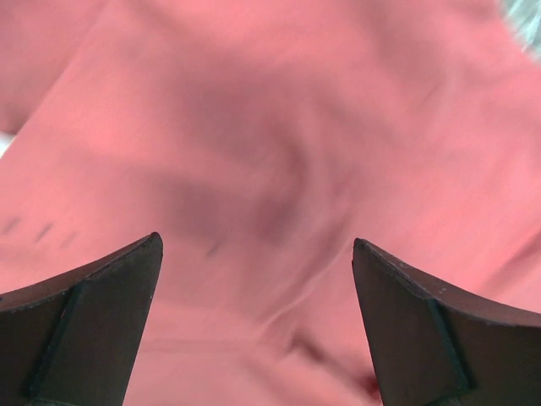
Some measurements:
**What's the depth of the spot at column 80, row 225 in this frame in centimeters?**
Approximately 19 centimeters

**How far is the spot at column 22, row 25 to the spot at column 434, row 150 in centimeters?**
Approximately 25 centimeters

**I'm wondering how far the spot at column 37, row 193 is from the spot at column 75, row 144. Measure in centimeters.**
Approximately 3 centimeters

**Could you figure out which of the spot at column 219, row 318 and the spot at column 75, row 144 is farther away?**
The spot at column 219, row 318

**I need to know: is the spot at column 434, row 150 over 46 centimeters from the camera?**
No

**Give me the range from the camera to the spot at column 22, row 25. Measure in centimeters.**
Approximately 15 centimeters

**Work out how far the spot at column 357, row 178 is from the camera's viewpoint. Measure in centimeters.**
Approximately 22 centimeters

